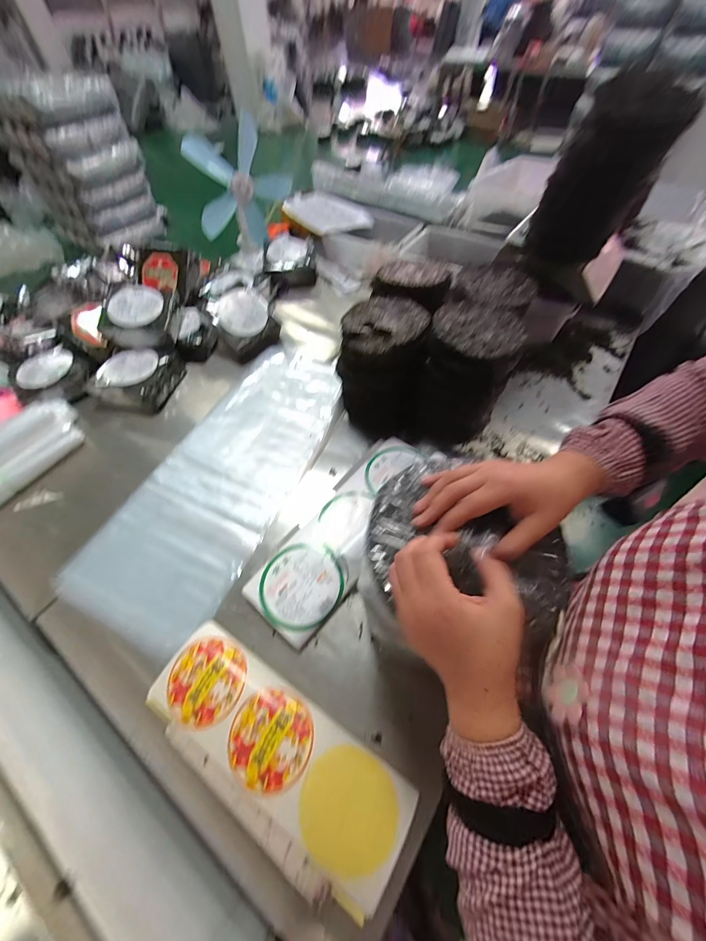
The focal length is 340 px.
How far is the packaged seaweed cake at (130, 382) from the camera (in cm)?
101.5
